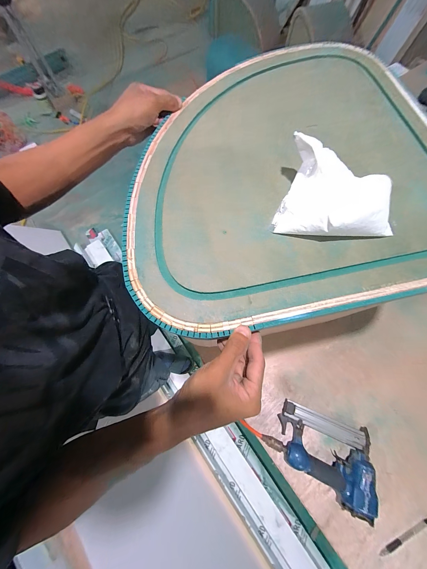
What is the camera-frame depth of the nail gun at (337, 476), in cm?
50.9
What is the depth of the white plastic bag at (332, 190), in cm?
29.3
